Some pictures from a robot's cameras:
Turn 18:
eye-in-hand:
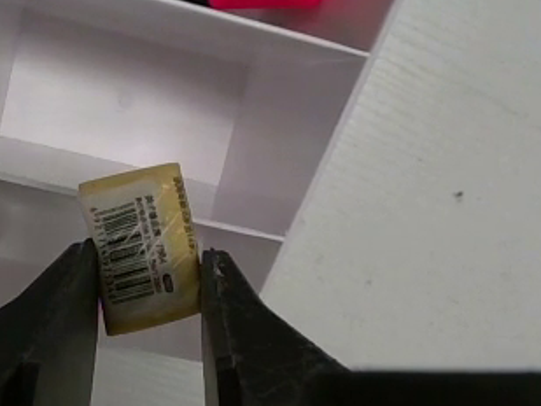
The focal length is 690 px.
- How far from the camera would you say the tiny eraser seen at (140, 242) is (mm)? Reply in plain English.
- It's 137 mm away.
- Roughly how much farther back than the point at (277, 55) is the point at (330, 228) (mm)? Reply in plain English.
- My estimate is 99 mm.
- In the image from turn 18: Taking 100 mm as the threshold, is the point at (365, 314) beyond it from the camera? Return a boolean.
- True
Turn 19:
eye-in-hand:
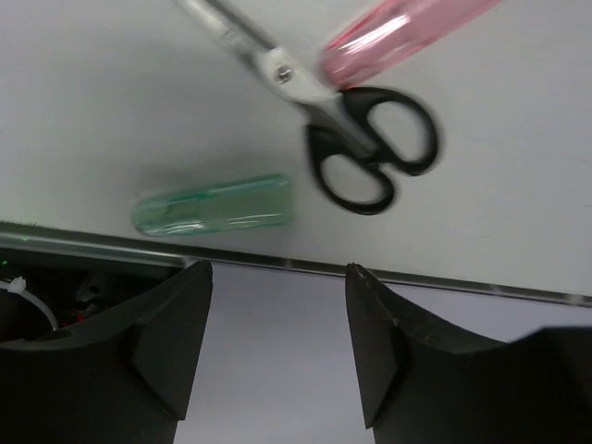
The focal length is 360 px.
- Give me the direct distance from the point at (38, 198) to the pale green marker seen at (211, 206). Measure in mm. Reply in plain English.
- 91 mm or so.
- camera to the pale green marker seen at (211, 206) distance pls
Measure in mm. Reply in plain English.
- Approximately 187 mm.
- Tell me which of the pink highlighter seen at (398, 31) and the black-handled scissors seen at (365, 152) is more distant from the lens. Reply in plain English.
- The black-handled scissors are further away.
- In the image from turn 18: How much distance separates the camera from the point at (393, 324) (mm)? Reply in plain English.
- I'd estimate 305 mm.
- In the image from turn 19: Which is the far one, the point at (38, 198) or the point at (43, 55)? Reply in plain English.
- The point at (38, 198).
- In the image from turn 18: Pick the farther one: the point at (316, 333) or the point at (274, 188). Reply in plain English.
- It's the point at (316, 333).
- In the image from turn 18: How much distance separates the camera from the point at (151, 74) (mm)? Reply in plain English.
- Approximately 258 mm.
